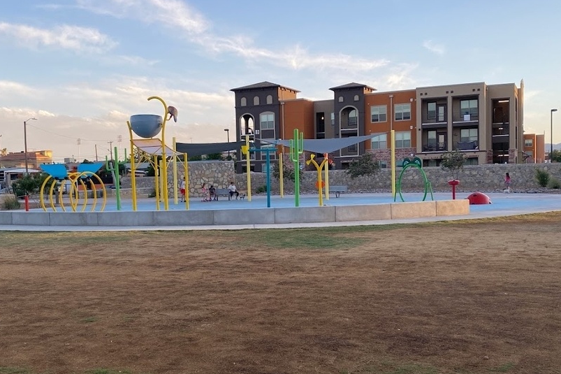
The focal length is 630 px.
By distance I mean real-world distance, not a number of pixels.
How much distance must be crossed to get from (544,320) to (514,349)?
1290 mm

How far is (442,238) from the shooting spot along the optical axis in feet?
50.7

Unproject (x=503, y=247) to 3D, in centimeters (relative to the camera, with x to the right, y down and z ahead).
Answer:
(473, 128, 1353)

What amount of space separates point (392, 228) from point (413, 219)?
289 centimetres

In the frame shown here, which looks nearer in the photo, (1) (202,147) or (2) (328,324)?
(2) (328,324)

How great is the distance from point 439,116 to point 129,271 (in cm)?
5151

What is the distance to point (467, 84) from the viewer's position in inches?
2254

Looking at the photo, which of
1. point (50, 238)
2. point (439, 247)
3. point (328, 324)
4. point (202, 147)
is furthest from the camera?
point (202, 147)

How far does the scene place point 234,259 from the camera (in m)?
12.6

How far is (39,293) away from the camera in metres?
9.15

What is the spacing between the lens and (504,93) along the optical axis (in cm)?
5761

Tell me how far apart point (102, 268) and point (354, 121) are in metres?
51.6

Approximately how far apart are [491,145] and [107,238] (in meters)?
48.2

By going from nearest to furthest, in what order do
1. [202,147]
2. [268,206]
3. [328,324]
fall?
[328,324], [268,206], [202,147]

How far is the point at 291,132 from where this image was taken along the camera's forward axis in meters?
62.3

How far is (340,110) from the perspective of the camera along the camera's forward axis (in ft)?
201

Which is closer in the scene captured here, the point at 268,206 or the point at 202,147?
the point at 268,206

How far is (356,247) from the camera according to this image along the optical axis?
46.0 feet

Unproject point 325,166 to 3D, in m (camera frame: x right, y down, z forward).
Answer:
(1.94, -0.90, 27.71)

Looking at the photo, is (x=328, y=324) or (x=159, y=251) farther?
(x=159, y=251)

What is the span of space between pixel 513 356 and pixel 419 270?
4962 millimetres

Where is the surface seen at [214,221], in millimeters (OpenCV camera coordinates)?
(-2145, 1121, 20577)

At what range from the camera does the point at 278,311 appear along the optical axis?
299 inches
